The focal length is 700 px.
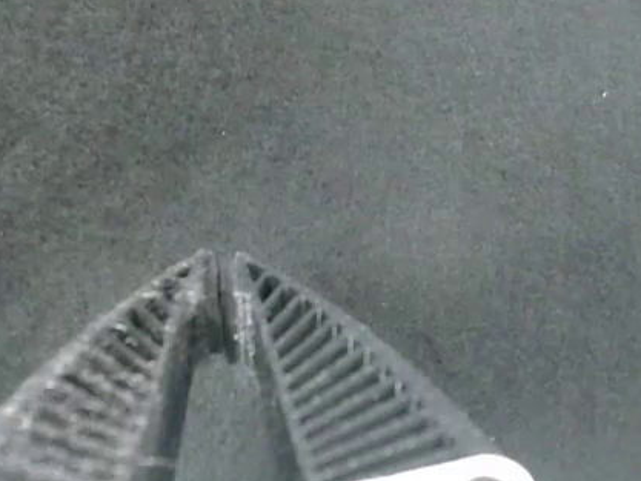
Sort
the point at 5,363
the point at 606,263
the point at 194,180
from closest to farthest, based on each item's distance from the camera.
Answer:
1. the point at 5,363
2. the point at 194,180
3. the point at 606,263

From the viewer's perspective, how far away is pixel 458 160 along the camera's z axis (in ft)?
0.629

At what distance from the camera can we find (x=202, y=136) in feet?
0.579

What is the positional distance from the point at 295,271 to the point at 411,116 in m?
0.055

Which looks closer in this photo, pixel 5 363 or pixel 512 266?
pixel 5 363

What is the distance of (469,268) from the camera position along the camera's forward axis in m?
0.185

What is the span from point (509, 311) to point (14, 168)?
0.421ft

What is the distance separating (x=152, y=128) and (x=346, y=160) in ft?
0.168

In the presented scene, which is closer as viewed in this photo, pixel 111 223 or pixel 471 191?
pixel 111 223

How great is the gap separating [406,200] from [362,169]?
0.56 inches

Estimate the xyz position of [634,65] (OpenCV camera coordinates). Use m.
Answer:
(0.094, -0.053, 0.214)

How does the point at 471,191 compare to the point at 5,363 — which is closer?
the point at 5,363

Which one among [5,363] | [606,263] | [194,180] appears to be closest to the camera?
[5,363]

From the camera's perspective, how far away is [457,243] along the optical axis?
0.609ft

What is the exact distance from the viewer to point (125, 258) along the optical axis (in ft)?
0.539

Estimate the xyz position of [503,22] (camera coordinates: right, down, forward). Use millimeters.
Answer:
(54, -65, 207)

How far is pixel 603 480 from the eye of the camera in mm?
179

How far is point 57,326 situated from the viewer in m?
0.157

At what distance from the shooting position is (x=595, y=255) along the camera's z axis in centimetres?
19.4

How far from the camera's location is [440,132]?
193 millimetres

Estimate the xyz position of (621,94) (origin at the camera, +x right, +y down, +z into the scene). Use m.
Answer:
(0.089, -0.043, 0.210)

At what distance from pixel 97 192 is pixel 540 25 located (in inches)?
5.44

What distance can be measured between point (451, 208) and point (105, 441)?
120mm
